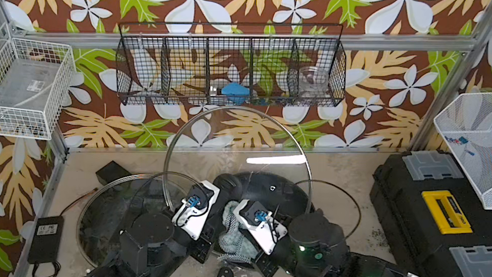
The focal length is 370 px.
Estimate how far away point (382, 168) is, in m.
1.01
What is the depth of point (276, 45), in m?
0.94
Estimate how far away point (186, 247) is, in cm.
59.2
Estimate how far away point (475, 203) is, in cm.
75.6
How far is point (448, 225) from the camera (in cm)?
83.9
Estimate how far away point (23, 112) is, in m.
0.77
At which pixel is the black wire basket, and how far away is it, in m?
(210, 64), 0.990 m
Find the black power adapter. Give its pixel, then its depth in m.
(45, 247), 0.998 m
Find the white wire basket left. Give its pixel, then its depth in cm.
(21, 88), 87.4 cm
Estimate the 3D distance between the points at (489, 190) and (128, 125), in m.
0.97
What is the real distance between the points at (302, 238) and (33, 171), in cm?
91.3
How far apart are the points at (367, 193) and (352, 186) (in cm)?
4.9
